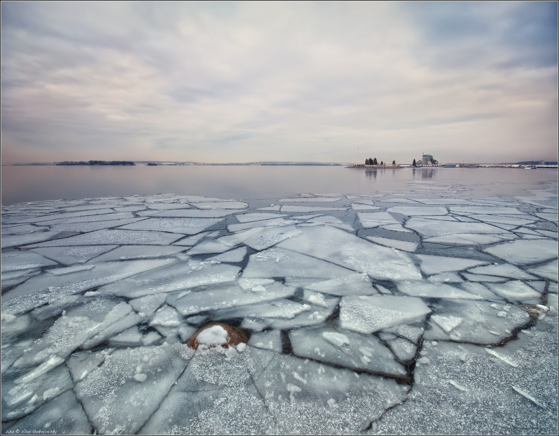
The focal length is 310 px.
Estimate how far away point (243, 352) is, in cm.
251.4
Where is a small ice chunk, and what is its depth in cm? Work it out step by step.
Pixel: (529, 397)
Edges: (512, 386), (546, 408)
Size in pixels = √((546 − 512)² + (408 − 386)²) = 40 px
Real size ≈ 27.9 cm
Depth = focal length × real size / size in pixels = 310 × 27.9 / 40 = 216.2 cm
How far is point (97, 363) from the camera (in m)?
2.434
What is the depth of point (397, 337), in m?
2.671
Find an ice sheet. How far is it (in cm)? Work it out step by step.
Pixel: (379, 312)
Edges: (340, 315), (429, 308)
Size in pixels = √((429 − 340)² + (315 − 308)²) = 89 px
Real size ≈ 88.7 cm
Depth = focal length × real size / size in pixels = 310 × 88.7 / 89 = 309.0 cm
